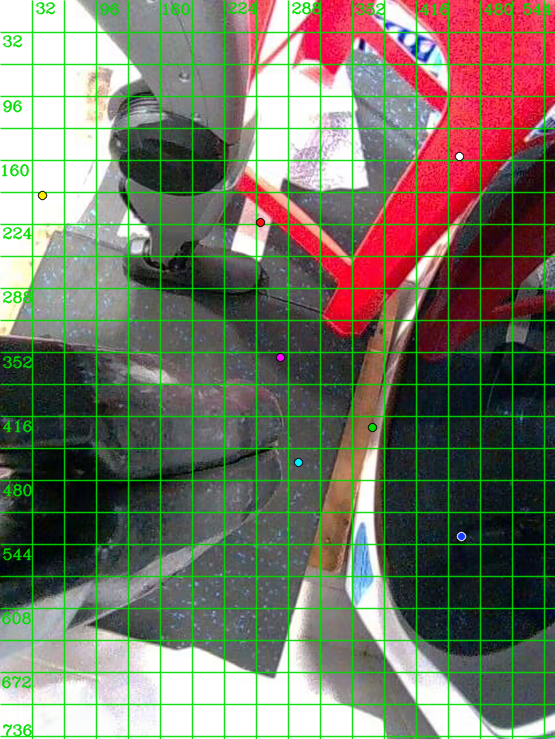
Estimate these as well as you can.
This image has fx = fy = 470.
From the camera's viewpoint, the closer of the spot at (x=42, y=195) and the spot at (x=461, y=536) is the spot at (x=461, y=536).
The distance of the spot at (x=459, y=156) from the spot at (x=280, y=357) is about 36.3 cm.
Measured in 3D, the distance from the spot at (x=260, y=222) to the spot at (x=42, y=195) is 34.3 cm.
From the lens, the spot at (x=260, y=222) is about 70.5 cm away.
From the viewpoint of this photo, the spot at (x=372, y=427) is 69.9 cm away.
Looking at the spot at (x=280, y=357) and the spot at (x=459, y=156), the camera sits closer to the spot at (x=459, y=156).
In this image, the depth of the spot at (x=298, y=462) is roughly 64.7 cm.
